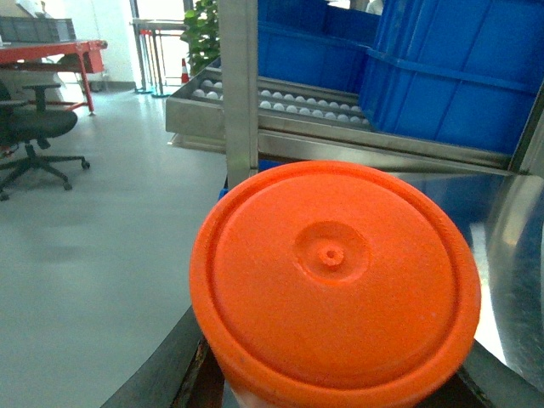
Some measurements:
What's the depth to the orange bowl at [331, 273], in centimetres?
Along the camera's viewing axis, the orange bowl at [331, 273] is 6.4 cm out.
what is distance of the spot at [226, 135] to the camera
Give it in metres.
The distance between the lens and the spot at [226, 135] is 0.688 m.
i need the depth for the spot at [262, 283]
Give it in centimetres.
The spot at [262, 283] is at a depth of 6.3 cm.
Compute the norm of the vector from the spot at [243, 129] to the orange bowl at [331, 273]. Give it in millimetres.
The distance separating the spot at [243, 129] and the orange bowl at [331, 273] is roughly 649 mm.
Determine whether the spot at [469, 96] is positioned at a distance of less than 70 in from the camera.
Yes
